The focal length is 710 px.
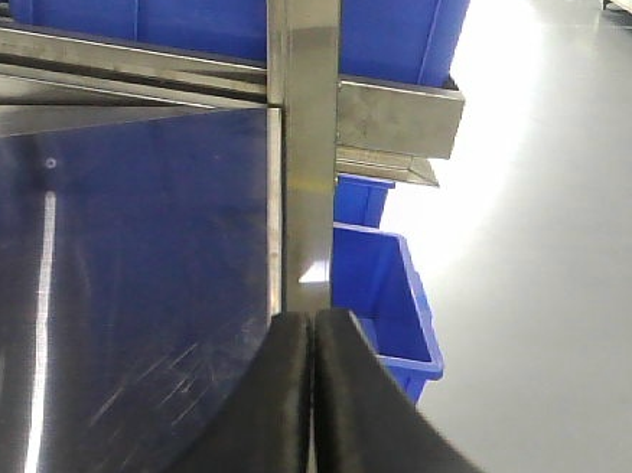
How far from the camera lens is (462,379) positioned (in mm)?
1492

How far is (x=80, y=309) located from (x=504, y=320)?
1411 mm

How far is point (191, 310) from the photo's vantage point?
1.252 feet

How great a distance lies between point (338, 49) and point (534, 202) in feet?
5.493

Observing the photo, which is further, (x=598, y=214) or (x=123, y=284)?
(x=598, y=214)

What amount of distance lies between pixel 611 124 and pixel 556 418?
1.639 meters

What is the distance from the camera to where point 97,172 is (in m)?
0.522

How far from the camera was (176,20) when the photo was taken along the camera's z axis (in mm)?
700

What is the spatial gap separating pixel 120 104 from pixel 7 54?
0.117 m

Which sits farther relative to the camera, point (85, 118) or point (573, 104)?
point (573, 104)

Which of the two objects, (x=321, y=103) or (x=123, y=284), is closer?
(x=123, y=284)

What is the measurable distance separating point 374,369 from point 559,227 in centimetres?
206.2

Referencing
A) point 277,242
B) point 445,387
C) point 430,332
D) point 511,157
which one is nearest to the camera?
point 277,242

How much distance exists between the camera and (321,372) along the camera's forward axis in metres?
0.098

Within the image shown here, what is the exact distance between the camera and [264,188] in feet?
1.677

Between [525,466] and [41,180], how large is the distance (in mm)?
1079

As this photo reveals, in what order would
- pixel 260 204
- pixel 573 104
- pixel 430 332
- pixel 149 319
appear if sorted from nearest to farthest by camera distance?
1. pixel 149 319
2. pixel 260 204
3. pixel 430 332
4. pixel 573 104

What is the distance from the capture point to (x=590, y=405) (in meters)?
1.440

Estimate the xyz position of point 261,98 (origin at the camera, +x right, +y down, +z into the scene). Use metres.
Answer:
(-0.052, -0.132, 0.673)

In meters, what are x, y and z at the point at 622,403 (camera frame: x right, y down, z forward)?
(0.604, 0.327, 1.450)

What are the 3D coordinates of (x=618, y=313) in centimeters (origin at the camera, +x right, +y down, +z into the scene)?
(70.5, 17.8, 169.7)

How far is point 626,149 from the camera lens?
250.8 cm

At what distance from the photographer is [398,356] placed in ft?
3.725
